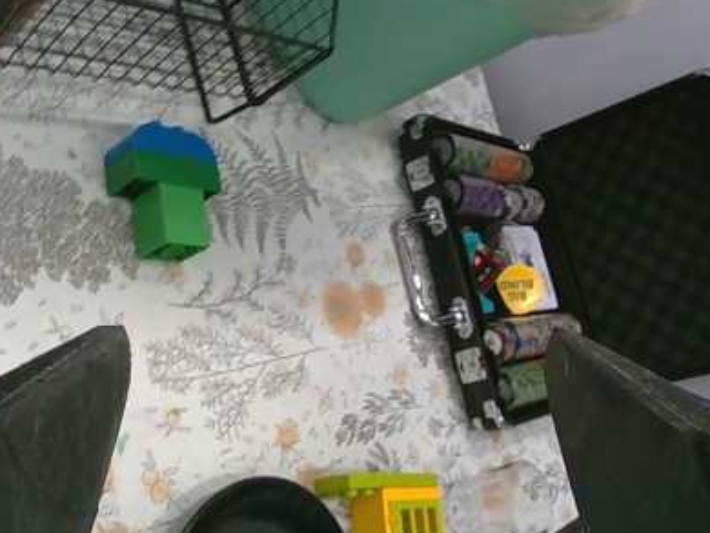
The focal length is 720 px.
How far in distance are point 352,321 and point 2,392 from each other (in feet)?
1.508

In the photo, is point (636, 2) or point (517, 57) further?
point (517, 57)

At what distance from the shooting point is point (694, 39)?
0.775 meters

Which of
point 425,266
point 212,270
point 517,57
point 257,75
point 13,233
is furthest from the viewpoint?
point 517,57

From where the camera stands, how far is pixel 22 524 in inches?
3.94

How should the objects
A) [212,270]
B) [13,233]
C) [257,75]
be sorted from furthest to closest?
[257,75], [212,270], [13,233]

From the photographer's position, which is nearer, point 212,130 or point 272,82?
point 212,130

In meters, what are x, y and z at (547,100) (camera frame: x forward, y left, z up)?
(0.879, -0.236, 0.204)

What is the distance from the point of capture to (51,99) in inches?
16.42

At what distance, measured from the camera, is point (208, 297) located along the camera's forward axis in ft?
1.512

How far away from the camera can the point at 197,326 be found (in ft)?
1.465

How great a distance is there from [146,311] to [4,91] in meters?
0.148

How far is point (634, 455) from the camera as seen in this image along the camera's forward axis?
10.5cm

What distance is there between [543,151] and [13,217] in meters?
0.606

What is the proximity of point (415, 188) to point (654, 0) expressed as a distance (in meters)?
0.390

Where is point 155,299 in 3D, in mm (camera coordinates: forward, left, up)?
(430, 120, -20)

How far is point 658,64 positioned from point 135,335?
2.170 ft

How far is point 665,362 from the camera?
74.5 cm

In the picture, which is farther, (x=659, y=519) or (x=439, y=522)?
(x=439, y=522)

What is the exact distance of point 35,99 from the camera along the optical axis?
1.340ft

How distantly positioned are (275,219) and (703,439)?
45.7cm

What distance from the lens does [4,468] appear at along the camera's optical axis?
95 millimetres

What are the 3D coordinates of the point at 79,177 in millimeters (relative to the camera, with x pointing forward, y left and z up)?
(415, 162, 52)
